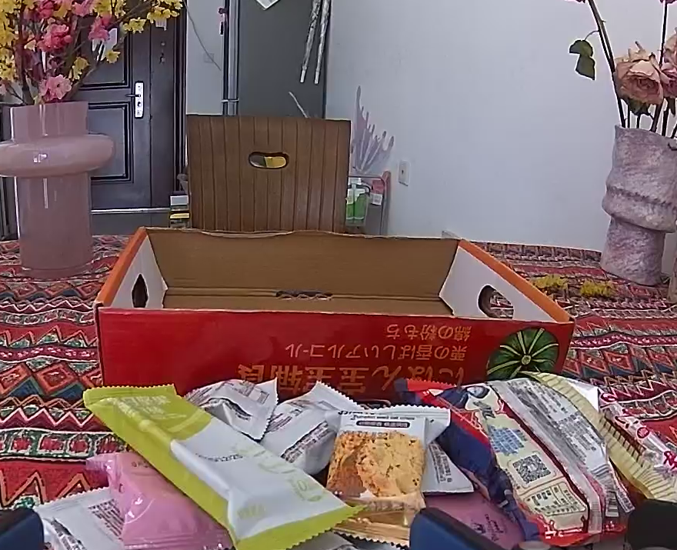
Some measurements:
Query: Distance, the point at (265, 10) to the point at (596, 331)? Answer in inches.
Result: 115.3 inches.
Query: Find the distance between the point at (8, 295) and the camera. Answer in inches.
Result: 20.4 inches.
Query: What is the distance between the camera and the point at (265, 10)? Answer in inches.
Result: 117.6 inches.
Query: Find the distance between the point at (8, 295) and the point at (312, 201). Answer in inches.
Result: 36.8 inches.
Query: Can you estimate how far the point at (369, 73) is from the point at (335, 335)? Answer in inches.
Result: 92.8 inches.
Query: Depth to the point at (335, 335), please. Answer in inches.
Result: 13.9 inches.
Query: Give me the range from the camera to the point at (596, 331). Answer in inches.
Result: 23.1 inches.
